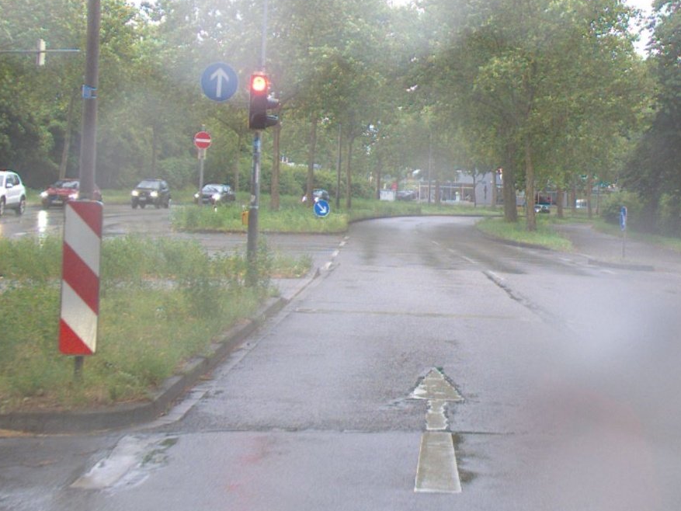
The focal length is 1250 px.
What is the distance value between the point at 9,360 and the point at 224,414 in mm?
1562

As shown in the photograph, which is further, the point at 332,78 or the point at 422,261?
the point at 332,78

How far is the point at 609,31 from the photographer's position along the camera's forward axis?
2149 inches

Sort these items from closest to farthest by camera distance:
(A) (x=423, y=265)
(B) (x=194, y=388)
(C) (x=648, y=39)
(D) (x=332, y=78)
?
(B) (x=194, y=388), (A) (x=423, y=265), (D) (x=332, y=78), (C) (x=648, y=39)

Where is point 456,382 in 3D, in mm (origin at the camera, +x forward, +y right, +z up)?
(10443, 966, -1008)

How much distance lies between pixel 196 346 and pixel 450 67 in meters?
44.5

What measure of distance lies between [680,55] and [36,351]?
49.3 meters

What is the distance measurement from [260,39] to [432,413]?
148 feet

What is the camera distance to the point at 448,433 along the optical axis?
322 inches

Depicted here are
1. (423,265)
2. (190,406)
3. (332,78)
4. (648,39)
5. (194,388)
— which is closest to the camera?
(190,406)

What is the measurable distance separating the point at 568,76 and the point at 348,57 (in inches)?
459

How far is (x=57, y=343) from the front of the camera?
31.3 feet

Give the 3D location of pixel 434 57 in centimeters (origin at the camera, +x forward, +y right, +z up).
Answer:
(5504, 412, 832)

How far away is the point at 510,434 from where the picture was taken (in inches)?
318

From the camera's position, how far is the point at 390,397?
9.62m

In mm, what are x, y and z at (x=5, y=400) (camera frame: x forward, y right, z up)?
(8570, -2178, -902)

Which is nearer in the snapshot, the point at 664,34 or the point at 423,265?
the point at 423,265

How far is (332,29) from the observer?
5613 centimetres

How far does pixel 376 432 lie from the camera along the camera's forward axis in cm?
828

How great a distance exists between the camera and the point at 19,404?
8482 millimetres

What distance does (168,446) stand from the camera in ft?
28.7

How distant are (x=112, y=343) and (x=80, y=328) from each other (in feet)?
6.79

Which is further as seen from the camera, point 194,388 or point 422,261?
point 422,261
